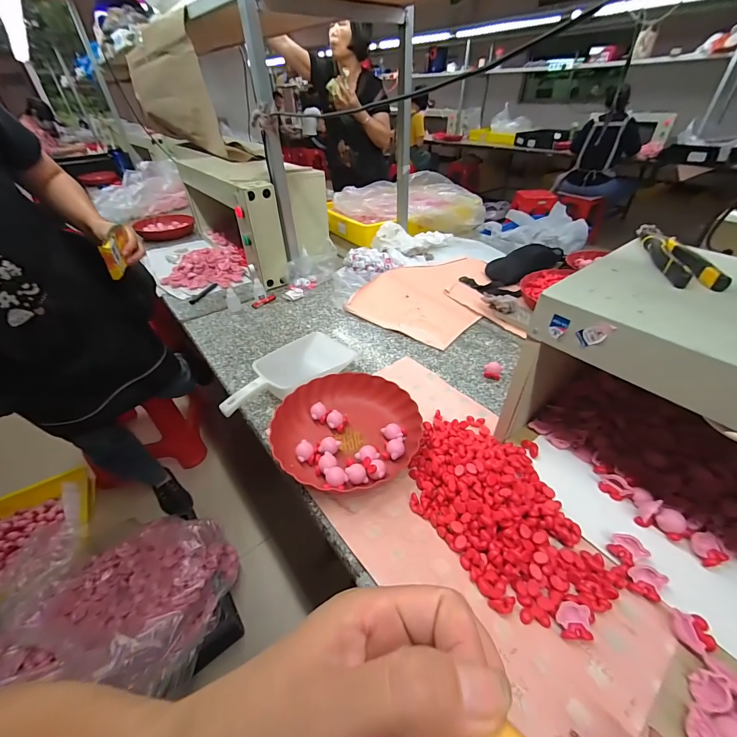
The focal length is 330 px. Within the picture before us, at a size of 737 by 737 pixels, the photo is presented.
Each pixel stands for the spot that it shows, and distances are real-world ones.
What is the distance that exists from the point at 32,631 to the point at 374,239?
1.441m

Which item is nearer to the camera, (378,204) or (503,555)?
(503,555)

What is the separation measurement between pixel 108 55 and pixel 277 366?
2.099m

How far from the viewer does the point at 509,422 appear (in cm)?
53.2

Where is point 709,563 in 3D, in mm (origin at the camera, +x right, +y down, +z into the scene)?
(404, 232, 395)

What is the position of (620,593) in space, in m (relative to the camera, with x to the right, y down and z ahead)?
(0.299, 0.267, 0.395)

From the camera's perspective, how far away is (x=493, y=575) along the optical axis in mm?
398

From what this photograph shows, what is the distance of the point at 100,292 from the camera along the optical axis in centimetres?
79.1

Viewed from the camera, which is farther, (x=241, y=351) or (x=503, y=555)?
(x=241, y=351)

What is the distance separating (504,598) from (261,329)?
29.25 inches

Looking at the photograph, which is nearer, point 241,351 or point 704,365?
point 704,365

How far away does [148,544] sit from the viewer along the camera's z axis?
98.9 centimetres

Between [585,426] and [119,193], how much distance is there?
204.6cm

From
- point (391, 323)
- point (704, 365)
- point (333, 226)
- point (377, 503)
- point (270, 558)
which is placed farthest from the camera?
point (333, 226)

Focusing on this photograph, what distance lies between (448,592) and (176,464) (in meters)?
1.434

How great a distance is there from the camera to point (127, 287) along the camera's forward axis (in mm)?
855

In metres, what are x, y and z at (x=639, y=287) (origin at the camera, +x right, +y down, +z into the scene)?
(0.324, -0.097, 0.398)

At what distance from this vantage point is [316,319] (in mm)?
901

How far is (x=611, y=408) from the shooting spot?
561mm

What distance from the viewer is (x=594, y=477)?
492 mm

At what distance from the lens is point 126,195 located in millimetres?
1577

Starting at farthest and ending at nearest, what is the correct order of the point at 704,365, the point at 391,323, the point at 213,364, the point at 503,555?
the point at 391,323 > the point at 213,364 > the point at 503,555 > the point at 704,365

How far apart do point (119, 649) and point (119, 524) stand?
437 mm
